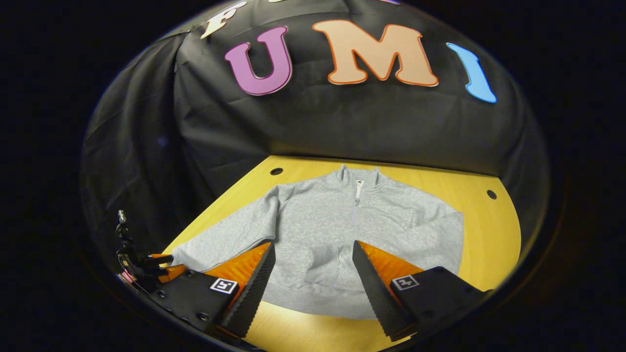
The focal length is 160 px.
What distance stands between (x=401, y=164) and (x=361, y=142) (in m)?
0.186

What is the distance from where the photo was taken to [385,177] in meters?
0.471

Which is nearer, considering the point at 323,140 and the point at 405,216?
the point at 405,216

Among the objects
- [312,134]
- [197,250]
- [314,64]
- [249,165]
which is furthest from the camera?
[249,165]

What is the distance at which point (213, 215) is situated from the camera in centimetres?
45.2

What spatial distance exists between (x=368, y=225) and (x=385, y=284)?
29.7 centimetres

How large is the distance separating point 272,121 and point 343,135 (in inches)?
11.52

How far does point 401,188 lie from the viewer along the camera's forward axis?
421 mm

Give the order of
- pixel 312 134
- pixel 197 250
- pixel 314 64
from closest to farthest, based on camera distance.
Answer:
pixel 197 250 → pixel 314 64 → pixel 312 134

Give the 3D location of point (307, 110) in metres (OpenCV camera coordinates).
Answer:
(-0.022, -0.290, 0.524)

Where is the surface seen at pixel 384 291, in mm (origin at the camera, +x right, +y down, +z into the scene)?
(42, 74, 63)

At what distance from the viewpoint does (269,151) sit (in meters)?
0.710

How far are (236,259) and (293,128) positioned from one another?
1.897 ft

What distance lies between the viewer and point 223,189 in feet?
2.600

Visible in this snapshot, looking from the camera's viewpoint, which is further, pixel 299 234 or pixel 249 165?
pixel 249 165

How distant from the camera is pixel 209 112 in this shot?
1.851ft

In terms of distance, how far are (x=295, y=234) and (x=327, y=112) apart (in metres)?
0.455

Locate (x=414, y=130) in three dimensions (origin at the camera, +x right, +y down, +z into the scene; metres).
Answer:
(0.346, -0.191, 0.431)

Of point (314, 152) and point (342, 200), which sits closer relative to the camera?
point (342, 200)

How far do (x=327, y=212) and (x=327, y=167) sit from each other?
0.247m

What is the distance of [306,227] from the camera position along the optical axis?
0.380 m

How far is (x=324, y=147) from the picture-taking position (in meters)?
0.609

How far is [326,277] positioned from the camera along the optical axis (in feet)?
0.776
